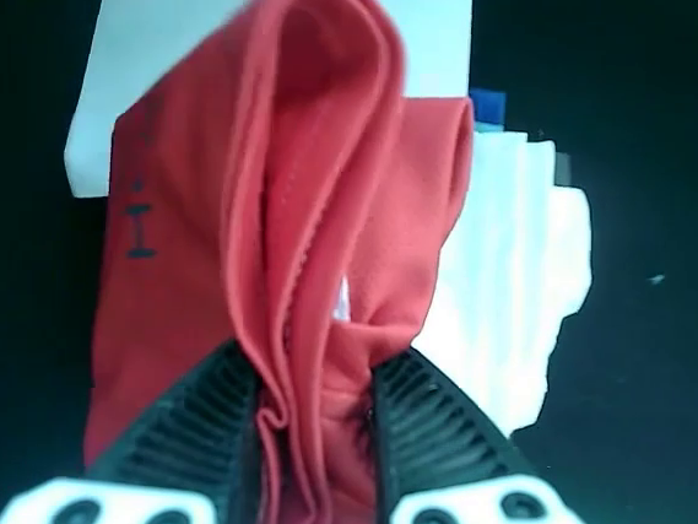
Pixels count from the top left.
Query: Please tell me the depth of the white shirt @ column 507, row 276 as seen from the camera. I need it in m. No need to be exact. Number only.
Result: 0.30
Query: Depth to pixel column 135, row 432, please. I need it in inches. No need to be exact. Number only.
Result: 4
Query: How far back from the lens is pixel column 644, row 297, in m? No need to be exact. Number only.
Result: 0.35
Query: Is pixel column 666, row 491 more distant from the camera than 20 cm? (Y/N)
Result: Y
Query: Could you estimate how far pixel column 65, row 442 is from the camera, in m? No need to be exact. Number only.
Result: 0.26
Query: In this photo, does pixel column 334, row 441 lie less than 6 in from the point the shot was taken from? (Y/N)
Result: Y
